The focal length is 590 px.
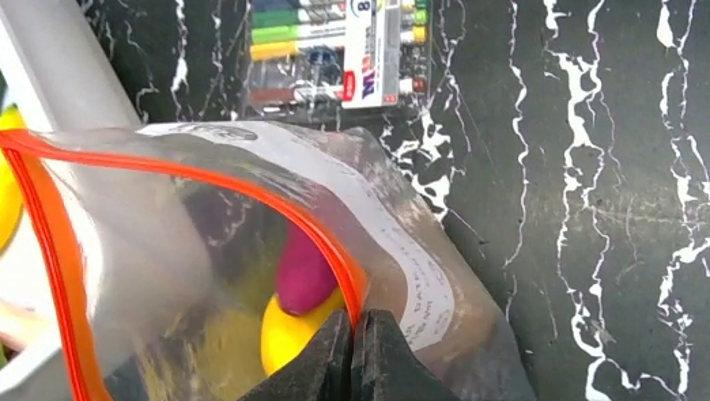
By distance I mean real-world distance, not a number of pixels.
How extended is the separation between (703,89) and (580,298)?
145 millimetres

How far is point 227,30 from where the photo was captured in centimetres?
49.5

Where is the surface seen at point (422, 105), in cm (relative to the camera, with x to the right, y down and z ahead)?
(4.8, -6.6, 41.7)

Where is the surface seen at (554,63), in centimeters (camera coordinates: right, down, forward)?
(12.9, -8.9, 38.4)

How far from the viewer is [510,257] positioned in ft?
1.239

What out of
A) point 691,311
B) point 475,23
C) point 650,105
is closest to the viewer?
point 691,311

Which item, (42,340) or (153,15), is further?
(153,15)

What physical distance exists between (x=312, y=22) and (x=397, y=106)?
98 millimetres

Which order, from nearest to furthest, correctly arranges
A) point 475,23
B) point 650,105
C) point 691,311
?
point 691,311, point 650,105, point 475,23

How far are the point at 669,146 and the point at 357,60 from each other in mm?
214

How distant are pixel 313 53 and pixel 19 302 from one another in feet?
1.158

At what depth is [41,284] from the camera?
0.532m

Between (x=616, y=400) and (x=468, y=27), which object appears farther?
(x=468, y=27)

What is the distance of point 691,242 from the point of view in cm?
33.5

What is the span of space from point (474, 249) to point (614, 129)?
11.5cm

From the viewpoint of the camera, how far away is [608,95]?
367 millimetres

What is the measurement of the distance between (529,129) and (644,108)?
0.228 ft

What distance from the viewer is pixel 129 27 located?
53.9 cm

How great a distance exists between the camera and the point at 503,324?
1.202 ft

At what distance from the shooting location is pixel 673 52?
0.355 metres

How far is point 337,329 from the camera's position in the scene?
0.127 meters

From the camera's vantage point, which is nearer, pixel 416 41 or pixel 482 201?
pixel 482 201

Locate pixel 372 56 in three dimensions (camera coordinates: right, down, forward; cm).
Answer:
(1.3, -10.0, 42.3)
